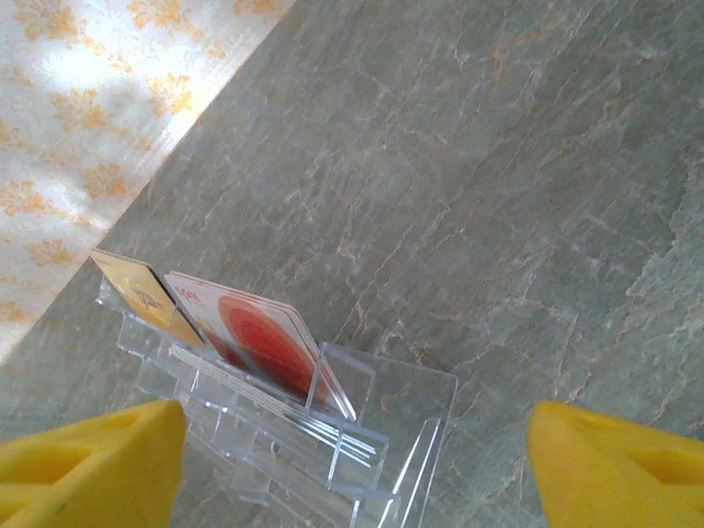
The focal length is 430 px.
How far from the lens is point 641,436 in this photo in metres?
0.074

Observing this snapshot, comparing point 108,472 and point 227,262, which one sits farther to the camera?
point 227,262

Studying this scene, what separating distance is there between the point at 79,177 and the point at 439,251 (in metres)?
0.469

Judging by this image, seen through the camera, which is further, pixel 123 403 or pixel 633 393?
pixel 123 403

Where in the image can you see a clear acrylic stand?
[418, 385]

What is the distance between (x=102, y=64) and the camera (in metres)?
0.428

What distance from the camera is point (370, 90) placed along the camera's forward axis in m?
0.317

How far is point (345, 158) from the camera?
0.310 meters

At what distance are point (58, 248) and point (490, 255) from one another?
1.904 ft

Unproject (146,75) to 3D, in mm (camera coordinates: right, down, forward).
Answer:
(-220, -195, 448)

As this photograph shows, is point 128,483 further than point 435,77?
No

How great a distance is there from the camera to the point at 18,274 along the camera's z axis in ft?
1.890

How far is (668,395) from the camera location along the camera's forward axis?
0.513 ft

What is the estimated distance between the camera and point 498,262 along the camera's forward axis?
213 millimetres

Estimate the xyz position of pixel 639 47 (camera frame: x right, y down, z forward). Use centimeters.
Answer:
(13.5, -10.1, 20.3)

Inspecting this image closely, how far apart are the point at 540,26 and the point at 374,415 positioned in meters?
0.236

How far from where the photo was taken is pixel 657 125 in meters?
0.187

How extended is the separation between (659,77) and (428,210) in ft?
0.406
